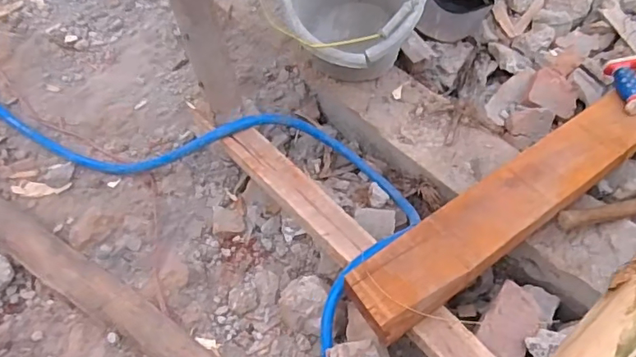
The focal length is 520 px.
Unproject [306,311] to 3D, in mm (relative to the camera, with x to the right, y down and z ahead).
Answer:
(-12, 192, 771)

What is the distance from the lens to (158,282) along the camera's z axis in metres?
0.82

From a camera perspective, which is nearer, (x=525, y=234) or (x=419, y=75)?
(x=525, y=234)

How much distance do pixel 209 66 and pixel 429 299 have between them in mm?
483

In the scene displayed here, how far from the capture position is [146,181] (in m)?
0.97

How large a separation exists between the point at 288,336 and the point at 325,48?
457 mm

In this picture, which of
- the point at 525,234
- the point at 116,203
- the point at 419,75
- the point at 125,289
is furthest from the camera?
the point at 419,75

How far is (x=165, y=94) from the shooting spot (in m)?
1.09

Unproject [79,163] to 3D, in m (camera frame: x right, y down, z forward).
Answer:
(-0.440, -0.030, 1.024)

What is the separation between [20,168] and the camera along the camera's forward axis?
1038 millimetres

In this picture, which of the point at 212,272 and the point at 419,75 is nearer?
the point at 212,272

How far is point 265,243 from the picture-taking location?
906mm

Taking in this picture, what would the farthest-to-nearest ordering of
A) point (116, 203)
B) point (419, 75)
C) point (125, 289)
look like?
1. point (419, 75)
2. point (116, 203)
3. point (125, 289)

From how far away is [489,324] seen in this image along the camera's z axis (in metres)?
0.75

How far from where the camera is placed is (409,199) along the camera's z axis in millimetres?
949

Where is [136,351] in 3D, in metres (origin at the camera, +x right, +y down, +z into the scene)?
(-0.247, 0.240, 0.764)

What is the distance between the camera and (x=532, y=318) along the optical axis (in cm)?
74.3

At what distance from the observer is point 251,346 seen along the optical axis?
31.16 inches

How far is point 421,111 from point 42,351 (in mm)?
723

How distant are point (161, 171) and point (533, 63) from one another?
0.78 m

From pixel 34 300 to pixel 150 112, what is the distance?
1.303 feet

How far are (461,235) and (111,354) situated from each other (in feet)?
1.68
